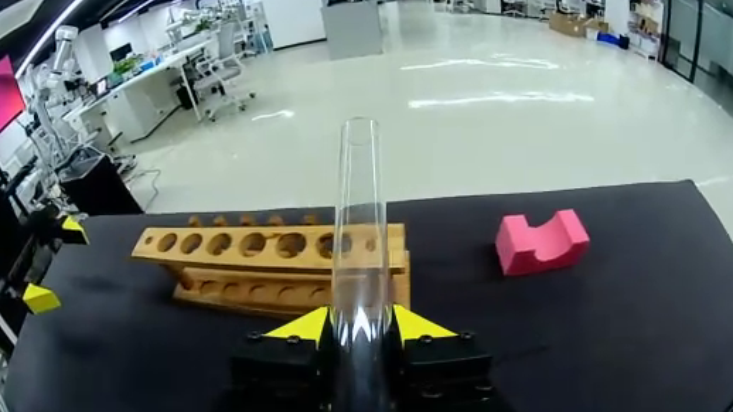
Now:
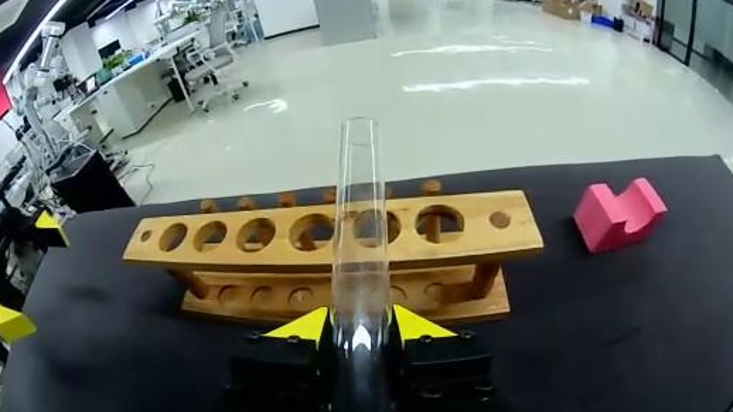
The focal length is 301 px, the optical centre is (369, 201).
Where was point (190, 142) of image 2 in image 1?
[197, 150]
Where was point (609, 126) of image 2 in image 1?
[607, 145]
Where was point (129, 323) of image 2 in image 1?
[133, 307]
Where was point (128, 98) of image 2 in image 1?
[137, 103]
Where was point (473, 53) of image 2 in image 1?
[477, 70]
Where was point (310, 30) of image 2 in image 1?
[318, 43]
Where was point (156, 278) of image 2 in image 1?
[160, 273]
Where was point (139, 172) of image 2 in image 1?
[145, 176]
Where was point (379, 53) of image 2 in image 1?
[385, 68]
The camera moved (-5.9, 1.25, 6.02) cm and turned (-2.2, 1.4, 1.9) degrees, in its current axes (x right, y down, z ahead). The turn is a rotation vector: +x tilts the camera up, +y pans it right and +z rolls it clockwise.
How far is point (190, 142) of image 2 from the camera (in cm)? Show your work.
In image 1: (197, 150)
Lens distortion: too large to triangulate
Depth by eye ≈ 210.3 cm
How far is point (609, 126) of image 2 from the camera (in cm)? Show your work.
In image 1: (607, 145)
Lens distortion: too large to triangulate
Depth by eye ≈ 161.1 cm
